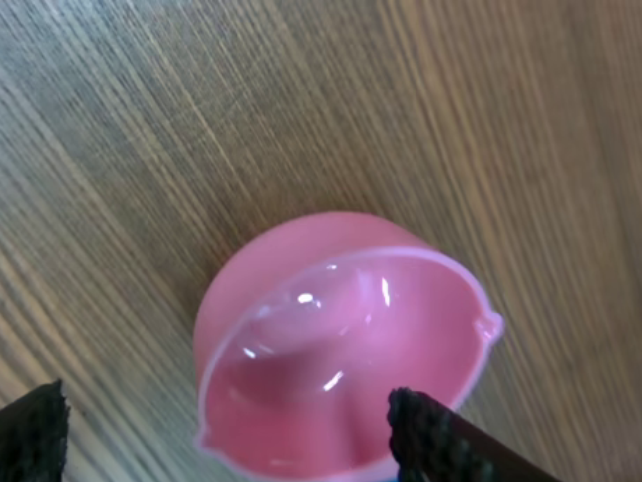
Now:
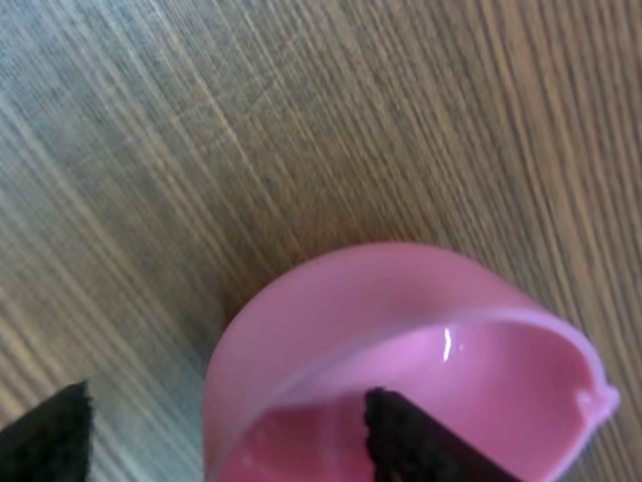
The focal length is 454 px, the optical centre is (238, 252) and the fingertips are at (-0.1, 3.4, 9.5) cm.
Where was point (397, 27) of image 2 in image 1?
[336, 51]
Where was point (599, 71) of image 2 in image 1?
[490, 85]
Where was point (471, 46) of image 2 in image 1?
[393, 65]
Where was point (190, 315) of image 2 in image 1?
[180, 282]
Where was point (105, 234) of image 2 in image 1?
[111, 215]
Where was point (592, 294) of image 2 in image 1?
[501, 258]
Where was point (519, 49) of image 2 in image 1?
[430, 68]
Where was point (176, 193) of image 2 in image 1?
[168, 181]
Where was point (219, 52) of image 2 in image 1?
[200, 70]
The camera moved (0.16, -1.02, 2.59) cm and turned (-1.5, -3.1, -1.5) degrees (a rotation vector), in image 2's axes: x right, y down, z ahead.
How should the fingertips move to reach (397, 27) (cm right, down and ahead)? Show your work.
Match in image 1: (336, 51)
Lens distortion: small
Without the rotation = (336, 51) rotated by (1.5, 3.1, 1.5) degrees = (369, 37)
Shift in x = 369 - 397 = -28 px
Pixels from centre = 369 - 238 = 131 px
Depth = (focal length * move right - pixels from centre * move ahead) / shift = (454 * 0.16 - 131 * 2.59) / (-28) = (72.64 - 339.29) / (-28) = -266.65 / (-28) = 9.5 cm
Right of the camera = (x - centre x) * depth / focal length = (397 - 238) * 9.5 / 454 = 3.3 cm
Down from the camera = (y - centre y) * depth / focal length = (27 - 252) * 9.5 / 454 = -4.7 cm
From the fingertips = (right, down, depth) - fingertips = (3.3, -4.7, 9.5) - (-0.1, 3.4, 9.5) = (3.4, -8.1, 0.0) cm
Is that point where the fingertips would close? no
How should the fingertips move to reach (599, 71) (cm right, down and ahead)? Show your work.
Match in image 1: (490, 85)
Lens distortion: small
Without the rotation = (490, 85) rotated by (1.5, 3.1, 1.5) degrees = (531, 73)
Shift in x = 531 - 599 = -68 px
Pixels from centre = 531 - 238 = 293 px
Depth = (focal length * move right - pixels from centre * move ahead) / shift = (454 * 0.16 - 293 * 2.59) / (-68) = (72.64 - 758.87) / (-68) = -686.23 / (-68) = 10.1 cm
Right of the camera = (x - centre x) * depth / focal length = (599 - 238) * 10.1 / 454 = 8.0 cm
Down from the camera = (y - centre y) * depth / focal length = (71 - 252) * 10.1 / 454 = -4.0 cm
From the fingertips = (right, down, depth) - fingertips = (8.0, -4.0, 10.1) - (-0.1, 3.4, 9.5) = (8.1, -7.4, 0.6) cm
Is that point where the fingertips would close? no
